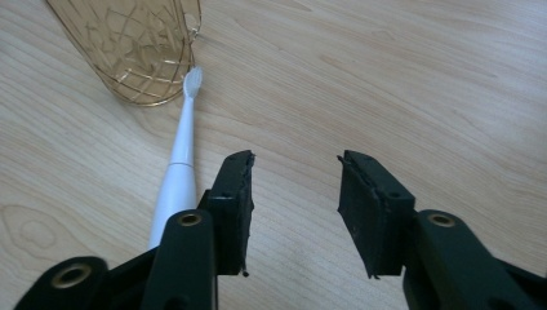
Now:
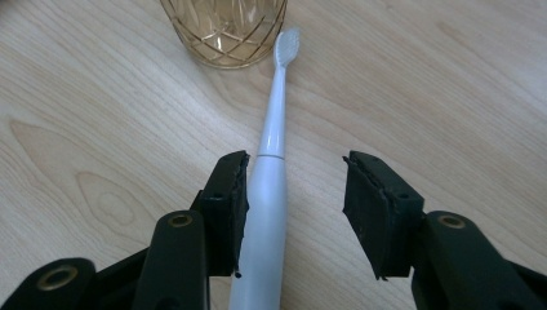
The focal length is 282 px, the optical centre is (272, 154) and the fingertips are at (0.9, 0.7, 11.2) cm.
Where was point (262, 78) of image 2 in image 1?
[178, 110]
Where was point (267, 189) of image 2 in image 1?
[175, 192]
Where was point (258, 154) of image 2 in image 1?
[169, 164]
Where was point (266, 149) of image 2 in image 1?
[175, 159]
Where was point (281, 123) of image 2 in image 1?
[190, 139]
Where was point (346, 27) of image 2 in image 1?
[247, 66]
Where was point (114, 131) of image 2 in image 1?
[43, 166]
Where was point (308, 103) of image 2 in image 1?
[218, 125]
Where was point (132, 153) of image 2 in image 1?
[59, 182]
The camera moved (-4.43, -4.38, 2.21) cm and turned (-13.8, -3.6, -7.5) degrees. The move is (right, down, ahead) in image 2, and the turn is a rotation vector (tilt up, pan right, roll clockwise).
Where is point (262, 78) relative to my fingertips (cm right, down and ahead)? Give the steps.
In image 1: (178, 110)
Lens distortion: small
With the camera's turn undone = (178, 110) rotated by (13.8, 3.6, 7.5) degrees = (203, 26)
Parallax in x = 203 − 262 = -59 px
Pixels from centre = 203 − 272 = -69 px
Depth = (focal length × move right − pixels from centre × move ahead) / parallax = (282 × (-4.43) − (-69) × 2.21) / (-59) = (-1249.26 − (-152.49)) / (-59) = -1096.77 / (-59) = 18.6 cm
Right of the camera = (x − centre x) × depth / focal length = (262 − 272) × 18.6 / 282 = -0.7 cm
Down from the camera = (y − centre y) × depth / focal length = (78 − 154) × 18.6 / 282 = -5.0 cm
Offset = (right, down, depth) − fingertips = (-0.7, -5.0, 18.6) − (0.9, 0.7, 11.2) = (-1.6, -5.7, 7.4) cm
Between the fingers? no
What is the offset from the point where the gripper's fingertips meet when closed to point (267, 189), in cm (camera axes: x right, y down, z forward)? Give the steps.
In image 1: (175, 192)
Lens distortion: small
With the camera's turn undone = (175, 192) rotated by (13.8, 3.6, 7.5) degrees = (195, 112)
Parallax in y = 112 − 189 = -77 px
Pixels from centre = 112 − 154 = -42 px
Depth = (focal length × move down − pixels from centre × move ahead) / parallax = (282 × (-4.38) − (-42) × 2.21) / (-77) = (-1235.16 − (-92.82)) / (-77) = -1142.34 / (-77) = 14.8 cm
Right of the camera = (x − centre x) × depth / focal length = (267 − 272) × 14.8 / 282 = -0.3 cm
Down from the camera = (y − centre y) × depth / focal length = (189 − 154) × 14.8 / 282 = 1.8 cm
Offset = (right, down, depth) − fingertips = (-0.3, 1.8, 14.8) − (0.9, 0.7, 11.2) = (-1.2, 1.1, 3.6) cm
Between the fingers? no
